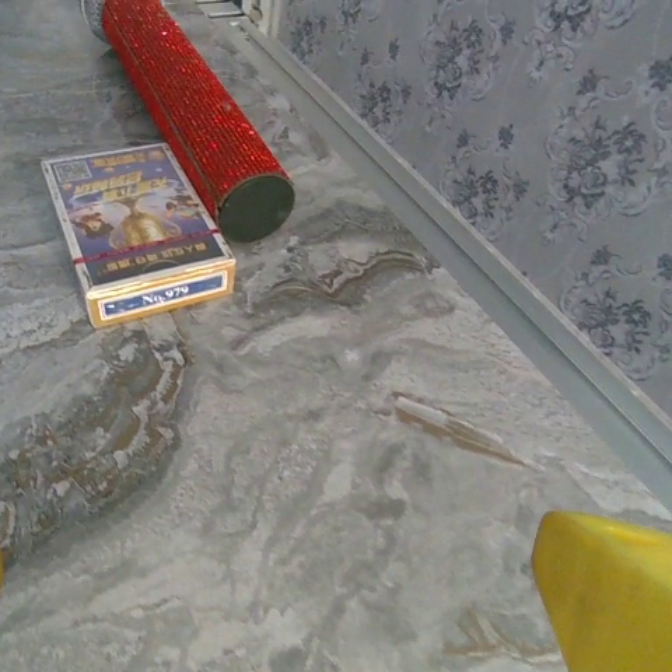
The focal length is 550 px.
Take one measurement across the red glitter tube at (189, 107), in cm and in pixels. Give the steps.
True size ≈ 3.7 cm
Opposite edges: (158, 128), (223, 86)
Size in the image = √((223 - 158)² + (128 - 86)²) = 77 px
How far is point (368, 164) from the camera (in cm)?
38.1
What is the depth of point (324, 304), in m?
0.234
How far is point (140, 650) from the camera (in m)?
0.146
